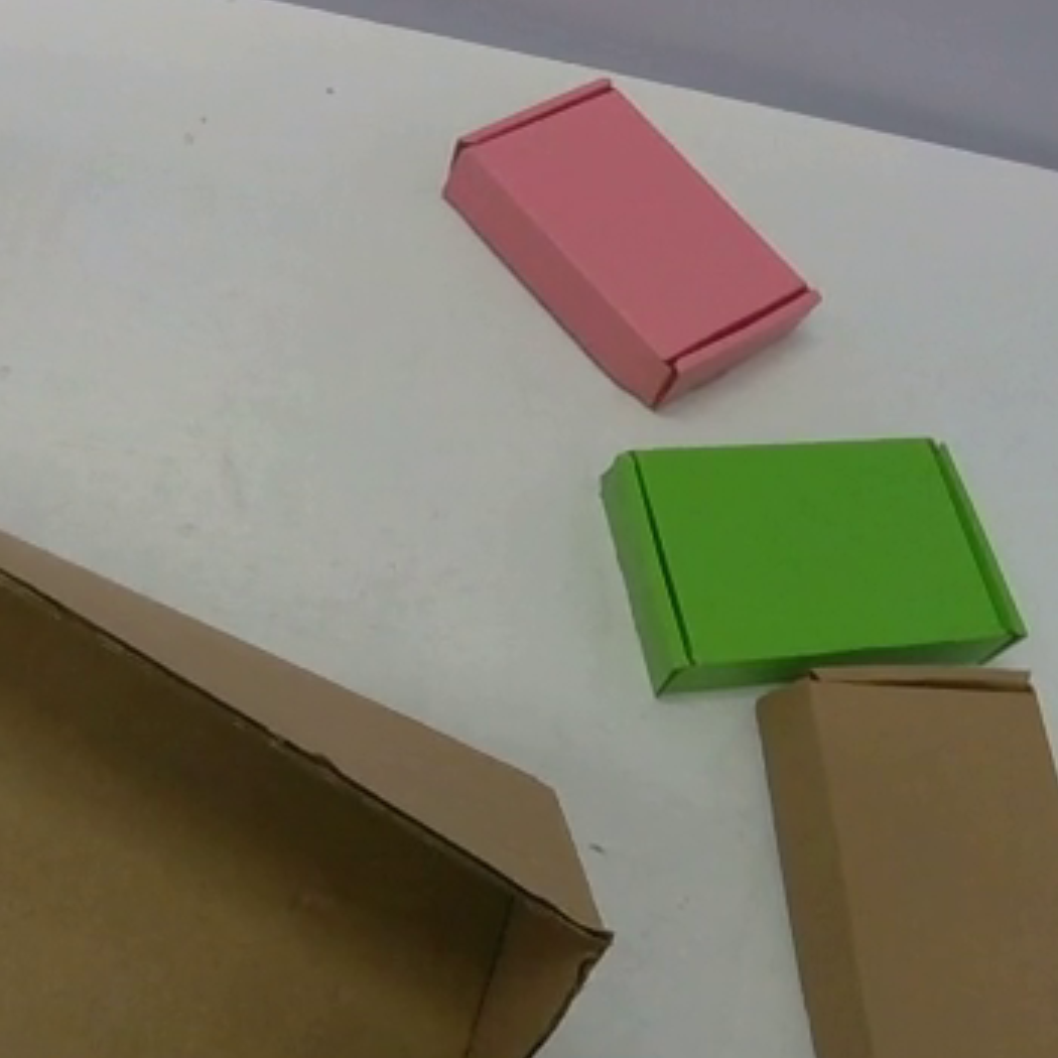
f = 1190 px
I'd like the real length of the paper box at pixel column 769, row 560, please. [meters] 0.127 m.
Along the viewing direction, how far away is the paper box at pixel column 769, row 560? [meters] 0.383 m.
